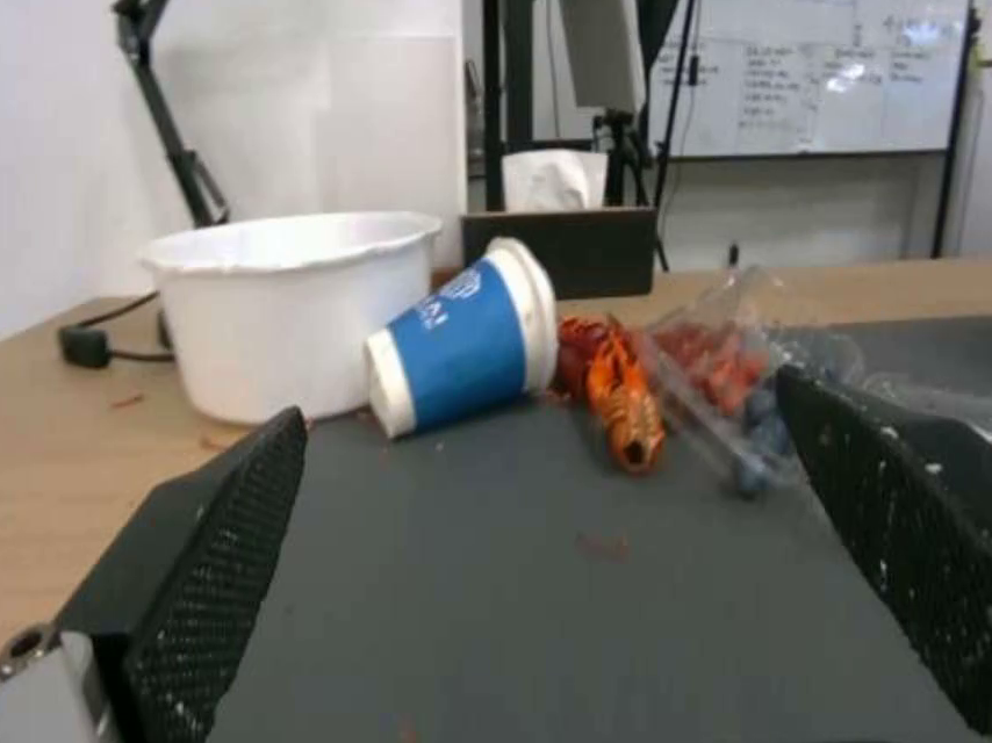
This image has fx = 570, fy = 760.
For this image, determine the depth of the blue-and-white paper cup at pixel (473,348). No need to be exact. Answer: about 37 cm
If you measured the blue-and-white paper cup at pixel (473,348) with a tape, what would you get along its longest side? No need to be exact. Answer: about 13 cm
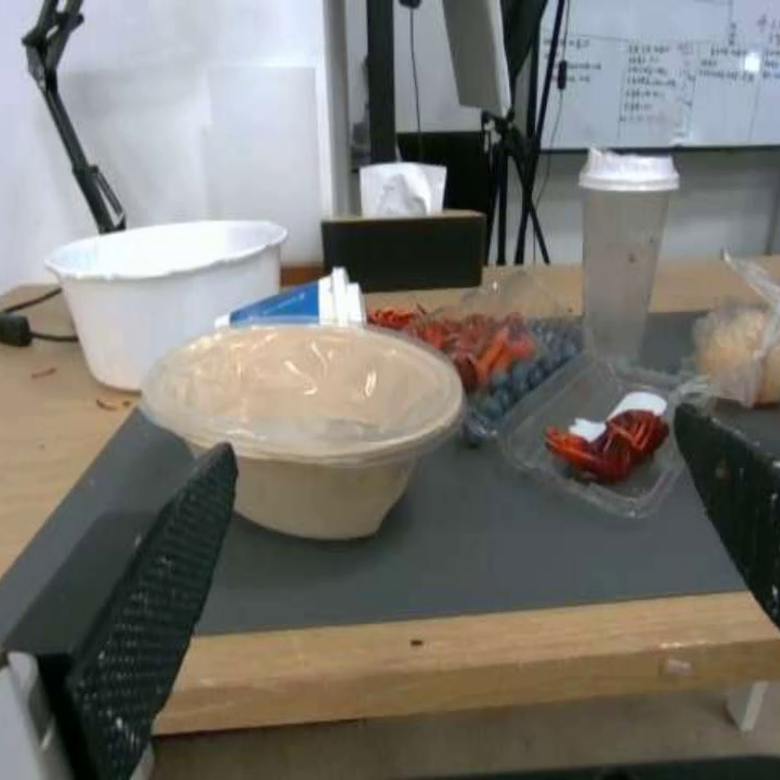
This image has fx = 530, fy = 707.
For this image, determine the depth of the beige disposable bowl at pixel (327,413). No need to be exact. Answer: about 37 cm
